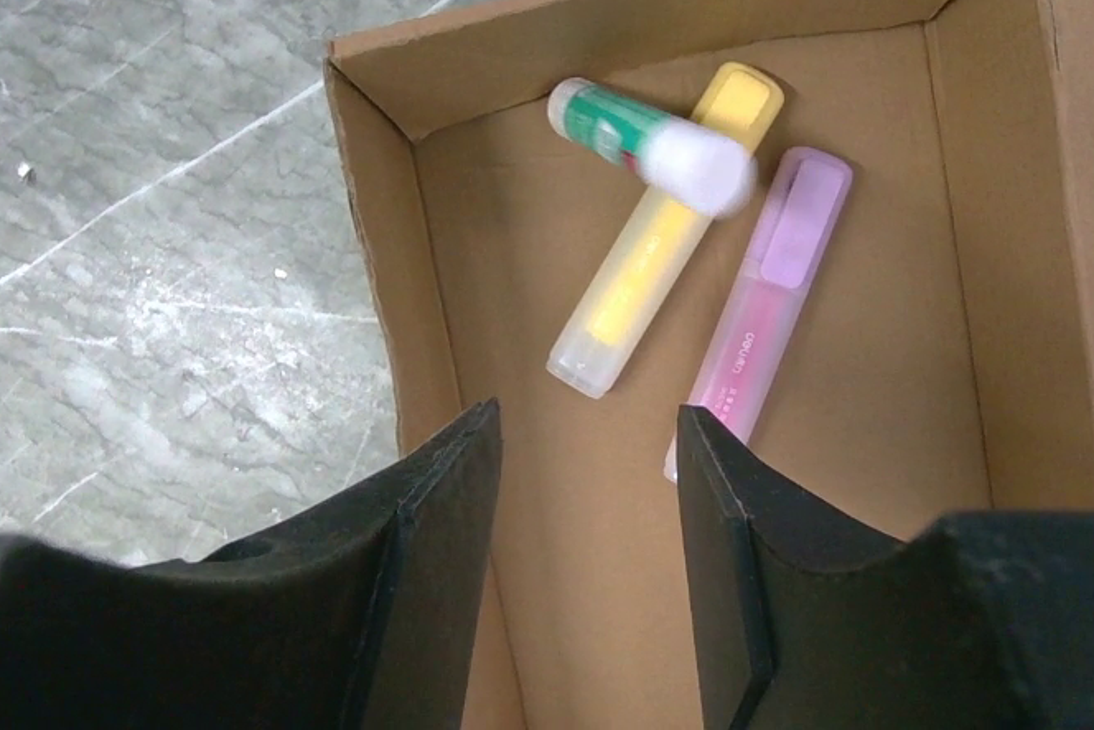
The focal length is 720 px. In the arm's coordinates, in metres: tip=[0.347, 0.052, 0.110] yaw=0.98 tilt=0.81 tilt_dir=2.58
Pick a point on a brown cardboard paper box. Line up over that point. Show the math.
Brown cardboard paper box: at (1043, 360)
Where the gripper would land: (611, 371)
Gap right in the picture ≈ 0.127 m
Gap up in the picture ≈ 0.007 m
Picture right, in the arm's axes = (cos(yaw), sin(yaw)) = (cos(0.98), sin(0.98)) = (0.557, 0.830)
Picture up, in the arm's axes = (-sin(yaw), cos(yaw)) = (-0.830, 0.557)
Move = gap right × picture right + gap up × picture up = 0.127 × (0.557, 0.830) + 0.007 × (-0.830, 0.557) = (0.065, 0.109) m
Target = tip + move = (0.347, 0.052) + (0.065, 0.109) = (0.412, 0.161) m
Distance to move = √(0.065² + 0.109²) = 0.127 m
Lined up before the move (within 0.02 m)? 0.127 ≥ 0.02, so no
